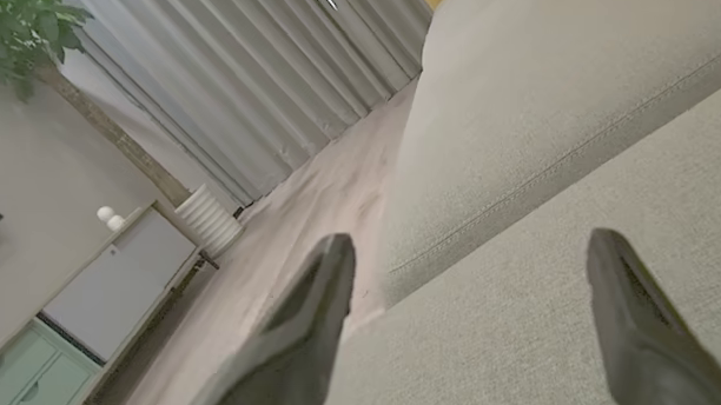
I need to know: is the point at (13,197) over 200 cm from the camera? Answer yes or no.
Yes
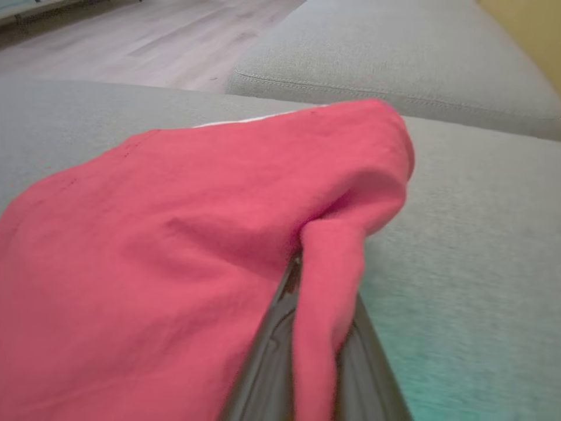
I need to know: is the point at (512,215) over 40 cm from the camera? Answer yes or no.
No
